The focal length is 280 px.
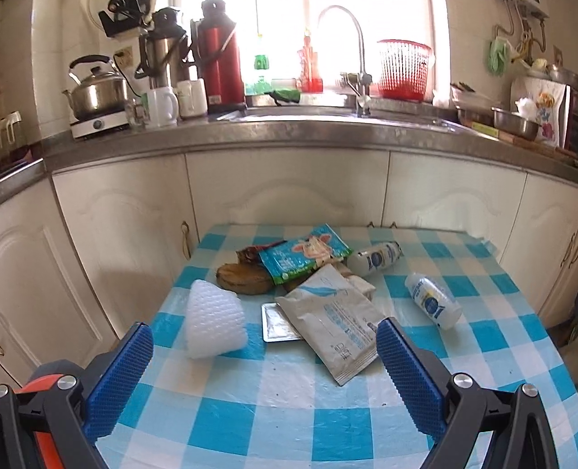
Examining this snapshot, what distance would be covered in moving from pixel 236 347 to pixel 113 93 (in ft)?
2.79

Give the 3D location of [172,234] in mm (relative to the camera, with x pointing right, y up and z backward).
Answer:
(-270, 2, -600)

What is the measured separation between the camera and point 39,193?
489 mm

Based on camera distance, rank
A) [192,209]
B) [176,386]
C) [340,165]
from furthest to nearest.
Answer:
[192,209]
[340,165]
[176,386]

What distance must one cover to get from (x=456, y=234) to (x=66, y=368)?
2.811ft

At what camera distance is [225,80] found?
0.76m

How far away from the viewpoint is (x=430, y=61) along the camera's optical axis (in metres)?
0.78

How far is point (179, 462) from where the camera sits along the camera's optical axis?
0.17 meters

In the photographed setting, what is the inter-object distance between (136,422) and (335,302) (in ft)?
0.85

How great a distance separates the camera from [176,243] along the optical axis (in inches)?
24.10

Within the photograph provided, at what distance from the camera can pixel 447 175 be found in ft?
1.69

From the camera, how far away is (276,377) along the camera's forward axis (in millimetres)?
262

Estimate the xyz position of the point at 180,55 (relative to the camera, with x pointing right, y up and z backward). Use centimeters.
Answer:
(-33.3, 58.4, -70.3)

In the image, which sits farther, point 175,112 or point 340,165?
point 175,112

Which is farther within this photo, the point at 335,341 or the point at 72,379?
the point at 335,341

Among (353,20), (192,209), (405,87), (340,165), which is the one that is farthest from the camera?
(405,87)

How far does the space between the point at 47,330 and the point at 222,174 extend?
2.080ft

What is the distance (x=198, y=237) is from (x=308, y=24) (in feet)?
3.04

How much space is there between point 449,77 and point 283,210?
91.2 centimetres

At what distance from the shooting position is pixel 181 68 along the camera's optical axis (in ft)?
2.39

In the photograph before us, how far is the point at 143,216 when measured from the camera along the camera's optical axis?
57.8 centimetres

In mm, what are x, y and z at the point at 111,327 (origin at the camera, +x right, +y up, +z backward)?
(-634, -335, -806)
